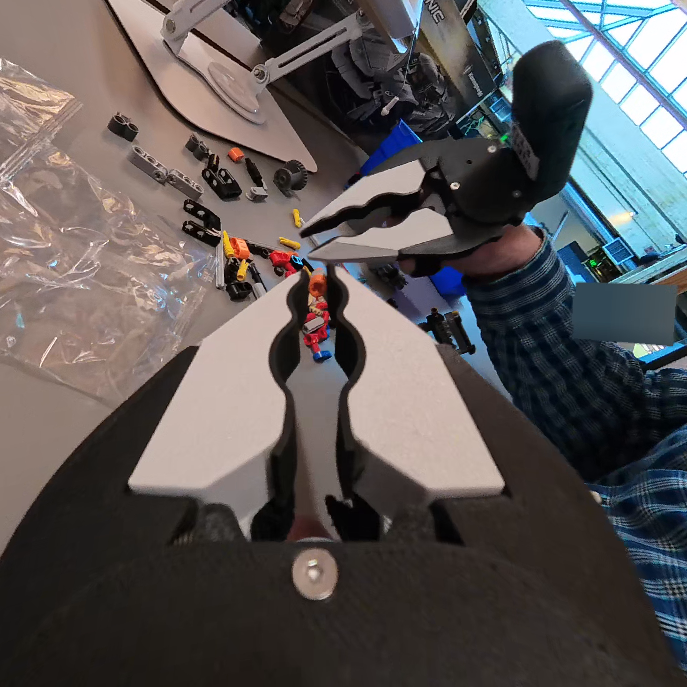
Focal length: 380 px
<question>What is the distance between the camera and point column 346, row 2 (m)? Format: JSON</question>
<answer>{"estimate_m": 0.523}</answer>
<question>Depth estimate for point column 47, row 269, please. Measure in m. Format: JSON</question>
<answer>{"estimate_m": 0.138}</answer>
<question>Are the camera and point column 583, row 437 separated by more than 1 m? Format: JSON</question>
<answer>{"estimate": false}</answer>
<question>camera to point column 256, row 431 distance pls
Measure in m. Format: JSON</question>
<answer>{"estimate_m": 0.074}</answer>
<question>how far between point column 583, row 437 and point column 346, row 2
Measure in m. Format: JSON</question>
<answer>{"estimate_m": 0.658}</answer>
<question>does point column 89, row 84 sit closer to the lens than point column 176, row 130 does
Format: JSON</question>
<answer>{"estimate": true}</answer>
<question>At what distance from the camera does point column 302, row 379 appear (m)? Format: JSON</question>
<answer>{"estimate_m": 0.232}</answer>
